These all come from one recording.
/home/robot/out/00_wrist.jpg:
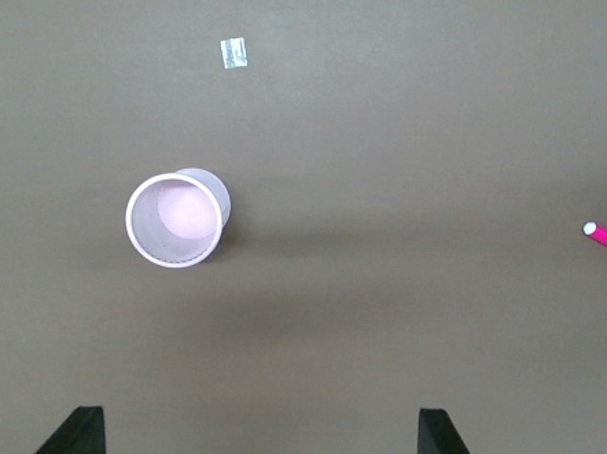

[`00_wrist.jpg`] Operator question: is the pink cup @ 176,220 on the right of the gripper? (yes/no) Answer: no
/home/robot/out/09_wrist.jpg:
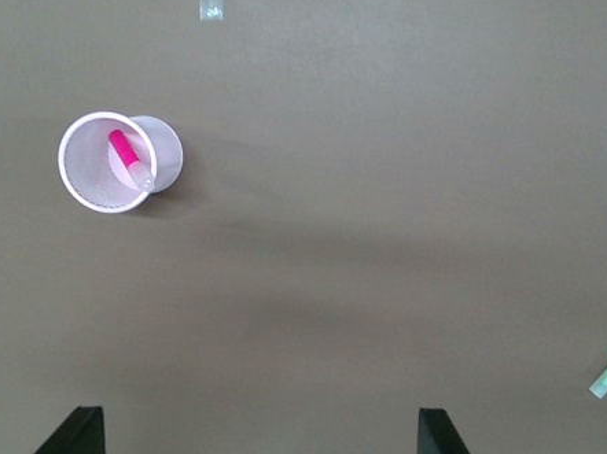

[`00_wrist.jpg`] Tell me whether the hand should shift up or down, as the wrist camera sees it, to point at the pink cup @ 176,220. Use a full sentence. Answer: The gripper, to aim squarely at the pink cup @ 176,220, must move in the image up.
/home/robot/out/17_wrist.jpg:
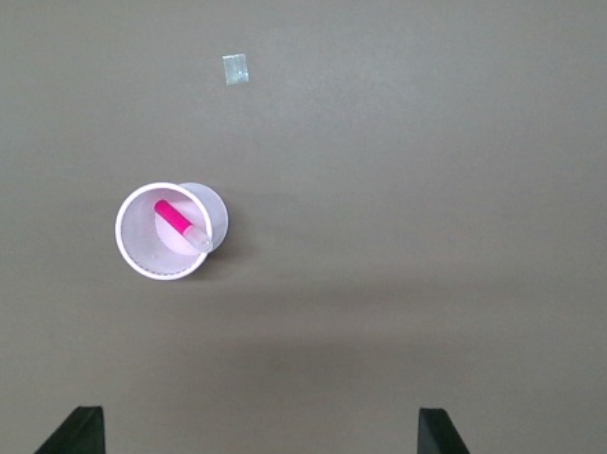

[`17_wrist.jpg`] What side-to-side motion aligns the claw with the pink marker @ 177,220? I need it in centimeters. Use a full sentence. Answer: The lateral shift required before the jaws line up with the pink marker @ 177,220 is 10.7 cm left.
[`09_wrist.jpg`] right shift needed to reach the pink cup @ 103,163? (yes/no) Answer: no
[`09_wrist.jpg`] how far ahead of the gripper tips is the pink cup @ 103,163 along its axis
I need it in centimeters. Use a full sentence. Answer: Counting only the direction the gripper points, the pink cup @ 103,163 is ahead of the jaw tips by 39.2 cm.
